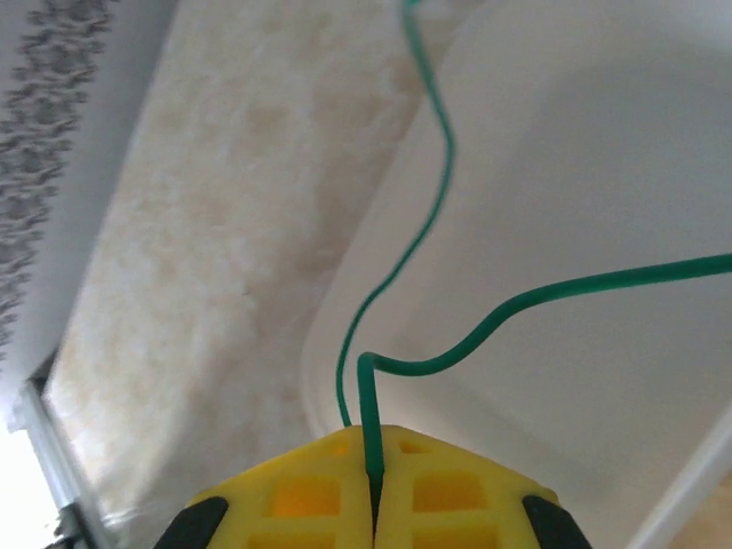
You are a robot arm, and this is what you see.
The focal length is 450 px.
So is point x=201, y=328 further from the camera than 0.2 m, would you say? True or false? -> True
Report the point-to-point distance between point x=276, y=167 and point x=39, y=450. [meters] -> 0.513 m
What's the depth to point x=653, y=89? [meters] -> 0.204 m
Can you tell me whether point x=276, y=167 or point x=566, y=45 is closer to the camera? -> Point x=566, y=45
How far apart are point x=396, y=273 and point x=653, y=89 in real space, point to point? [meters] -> 0.161 m
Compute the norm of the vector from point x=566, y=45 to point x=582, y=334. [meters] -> 0.151 m
